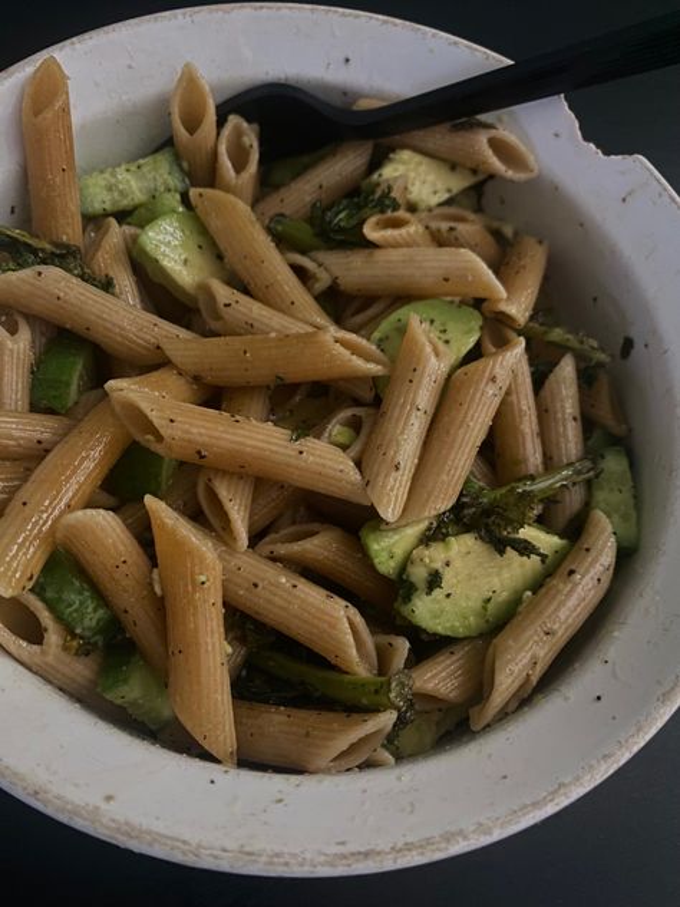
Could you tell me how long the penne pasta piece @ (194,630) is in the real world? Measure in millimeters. 47
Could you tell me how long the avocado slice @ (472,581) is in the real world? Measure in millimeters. 35
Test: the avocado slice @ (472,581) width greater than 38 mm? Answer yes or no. no
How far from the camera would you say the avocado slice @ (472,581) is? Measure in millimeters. 279
